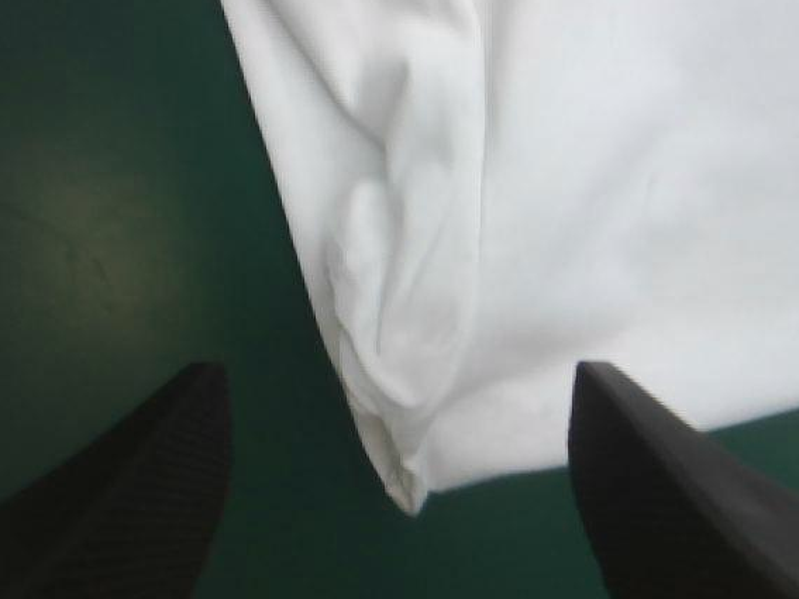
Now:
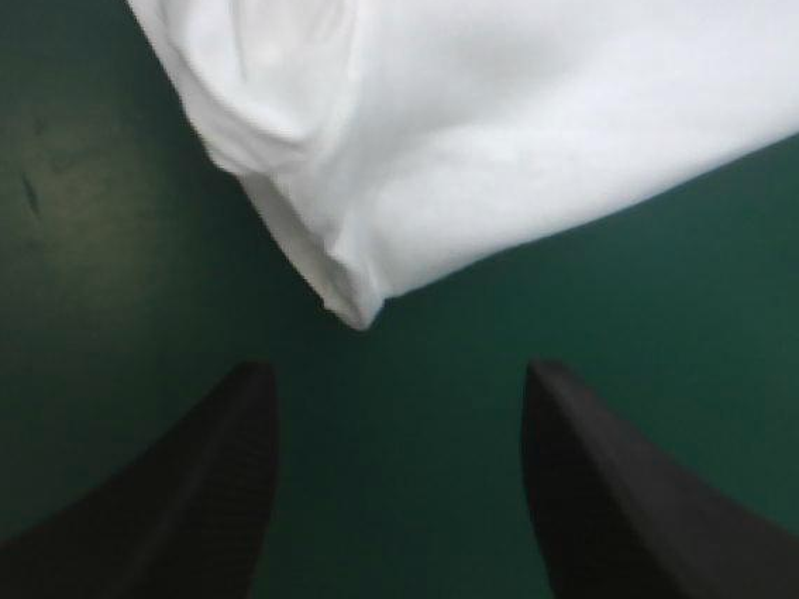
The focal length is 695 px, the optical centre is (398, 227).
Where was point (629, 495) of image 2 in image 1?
on the gripper
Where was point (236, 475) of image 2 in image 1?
on the gripper
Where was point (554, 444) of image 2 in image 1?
on the gripper
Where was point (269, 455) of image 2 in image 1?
on the gripper
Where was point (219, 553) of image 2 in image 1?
on the gripper
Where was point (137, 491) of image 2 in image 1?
on the gripper
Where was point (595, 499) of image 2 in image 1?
on the gripper
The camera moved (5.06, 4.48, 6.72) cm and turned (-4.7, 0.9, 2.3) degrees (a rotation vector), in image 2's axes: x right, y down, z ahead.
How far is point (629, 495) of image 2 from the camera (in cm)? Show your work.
Same point in image 1: it moves with the camera, so can't triangulate
Depth by eye ≈ 7.7 cm
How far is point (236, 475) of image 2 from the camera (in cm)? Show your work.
Same point in image 1: it moves with the camera, so can't triangulate
Depth by eye ≈ 9.4 cm
